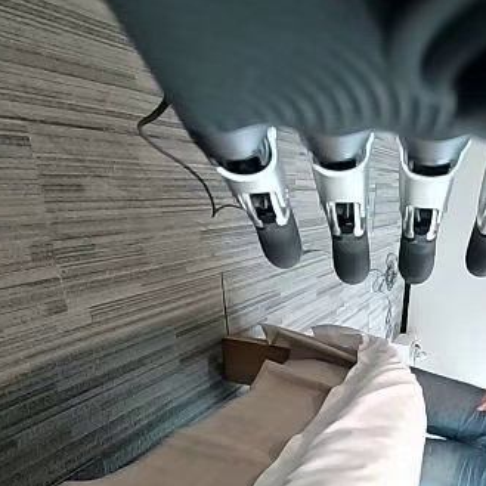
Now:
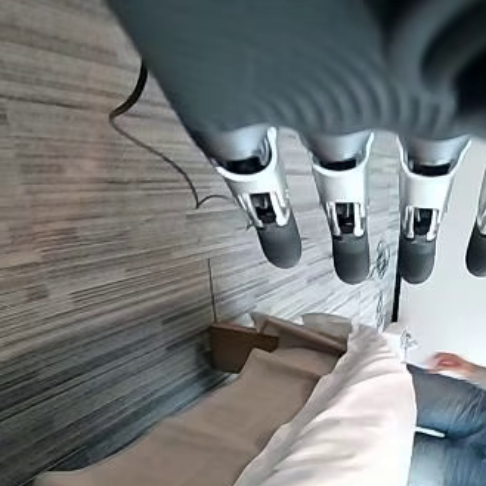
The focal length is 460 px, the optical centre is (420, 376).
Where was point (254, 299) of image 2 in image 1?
[266, 311]
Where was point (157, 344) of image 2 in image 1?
[171, 356]
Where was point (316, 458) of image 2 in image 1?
[328, 468]
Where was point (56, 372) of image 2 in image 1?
[75, 385]
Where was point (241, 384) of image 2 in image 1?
[253, 395]
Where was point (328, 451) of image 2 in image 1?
[340, 461]
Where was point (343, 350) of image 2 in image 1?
[353, 361]
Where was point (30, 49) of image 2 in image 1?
[52, 73]
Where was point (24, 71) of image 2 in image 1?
[46, 94]
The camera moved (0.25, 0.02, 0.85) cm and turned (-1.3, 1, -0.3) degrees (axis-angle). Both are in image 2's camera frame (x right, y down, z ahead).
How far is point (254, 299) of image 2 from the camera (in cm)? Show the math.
In image 1: (266, 311)
Lens distortion: small
Corrected for the turn = (266, 311) rotated by (1.3, -1, 0.3) degrees = (257, 299)
Shift in x = 257 - 254 = 3 px, too small to triangulate
Depth by eye ≈ 120.4 cm
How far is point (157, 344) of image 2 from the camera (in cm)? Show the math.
In image 1: (171, 356)
Lens distortion: small
Corrected for the turn = (171, 356) rotated by (1.3, -1, 0.3) degrees = (160, 344)
Shift in x = 160 - 157 = 3 px, too small to triangulate
Depth by eye ≈ 89.9 cm
